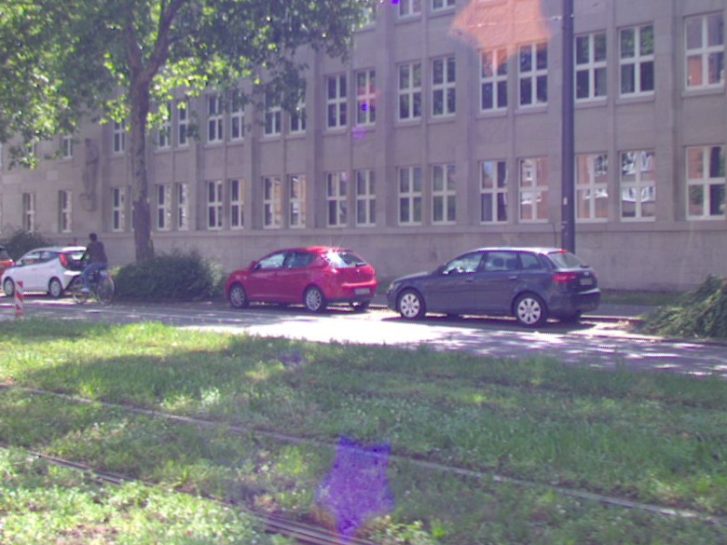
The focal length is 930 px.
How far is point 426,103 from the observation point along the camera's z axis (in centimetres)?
3096

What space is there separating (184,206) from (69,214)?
6.27m

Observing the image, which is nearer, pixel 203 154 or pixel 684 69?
pixel 684 69

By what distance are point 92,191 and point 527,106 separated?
2232 cm

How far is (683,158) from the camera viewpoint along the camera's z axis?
25.7 m

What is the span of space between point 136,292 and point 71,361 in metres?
14.4

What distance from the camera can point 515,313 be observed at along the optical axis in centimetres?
1709

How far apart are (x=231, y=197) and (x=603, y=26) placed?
16.6m

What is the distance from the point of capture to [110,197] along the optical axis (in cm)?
4237

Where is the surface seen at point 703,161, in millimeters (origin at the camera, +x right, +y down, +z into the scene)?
(9161, -2937, 25430)

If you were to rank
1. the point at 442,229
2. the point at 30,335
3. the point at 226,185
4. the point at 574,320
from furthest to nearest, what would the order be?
1. the point at 226,185
2. the point at 442,229
3. the point at 574,320
4. the point at 30,335

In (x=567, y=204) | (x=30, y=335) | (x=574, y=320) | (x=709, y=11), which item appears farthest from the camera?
(x=709, y=11)

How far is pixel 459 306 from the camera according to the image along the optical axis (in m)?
17.8

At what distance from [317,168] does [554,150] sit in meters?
9.64

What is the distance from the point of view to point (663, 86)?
25.7 m

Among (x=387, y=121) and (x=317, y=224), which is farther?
(x=317, y=224)

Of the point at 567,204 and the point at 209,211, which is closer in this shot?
the point at 567,204

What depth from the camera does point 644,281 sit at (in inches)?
1030

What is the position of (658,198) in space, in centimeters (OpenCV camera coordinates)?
(816, -200, 2612)

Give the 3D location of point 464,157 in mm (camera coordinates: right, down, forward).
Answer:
(3217, -3593, 29806)

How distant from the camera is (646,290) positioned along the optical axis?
2612cm

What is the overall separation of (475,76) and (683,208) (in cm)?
788

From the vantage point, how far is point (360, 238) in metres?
32.5
